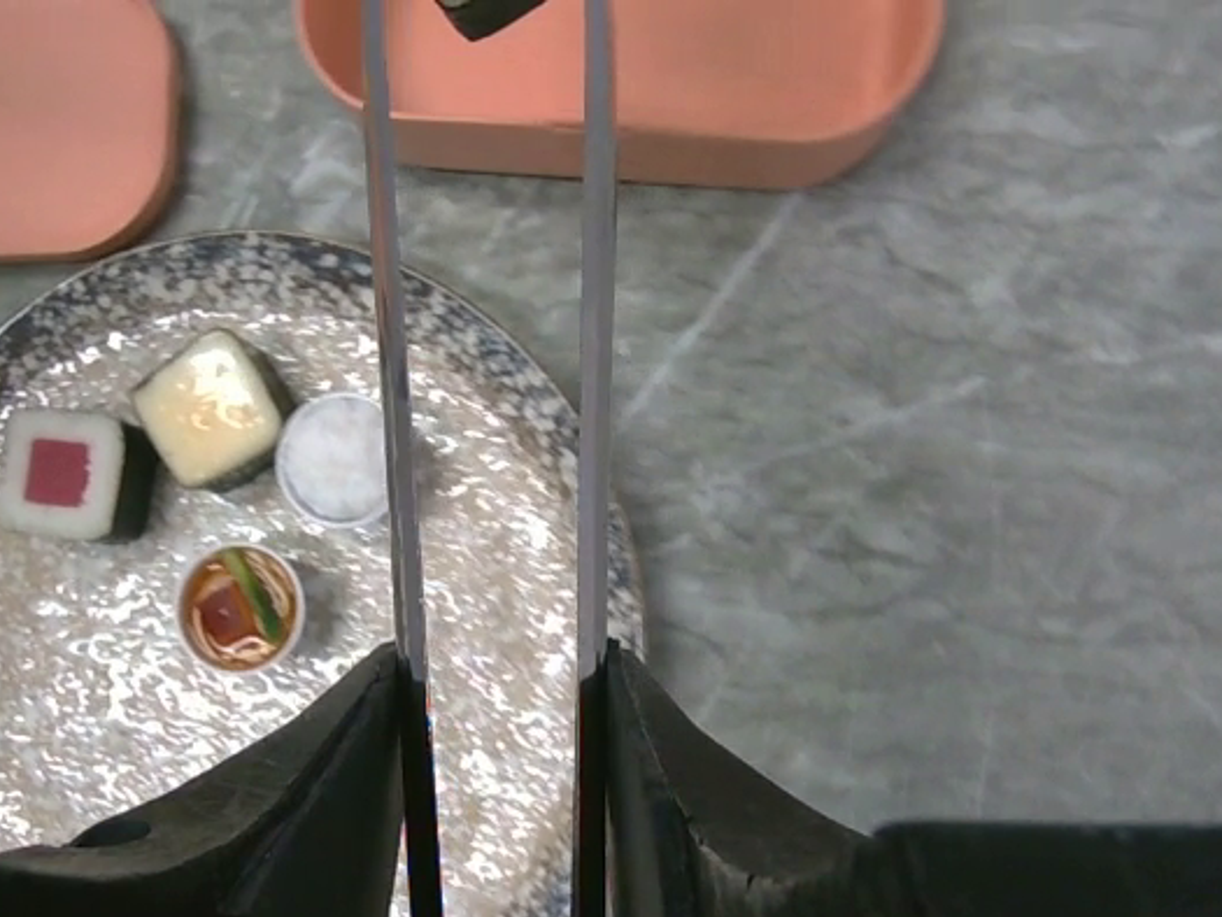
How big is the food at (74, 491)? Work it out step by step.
Physical size ≈ 4.1 cm
Endpoints: (68, 539), (85, 412)
Apparent size = √((85 - 68)² + (539 - 412)²) = 128 px
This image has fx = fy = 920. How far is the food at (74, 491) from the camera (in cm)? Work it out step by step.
Distance = focal length · physical size / apparent size = 920 · 4.1 / 128 = 29.5 cm
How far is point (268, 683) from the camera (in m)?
0.31
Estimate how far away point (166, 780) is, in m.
0.31
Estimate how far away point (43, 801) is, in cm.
31.4
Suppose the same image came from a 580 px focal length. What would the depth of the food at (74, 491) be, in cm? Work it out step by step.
Distance = focal length · physical size / apparent size = 580 · 4.1 / 128 = 18.6 cm
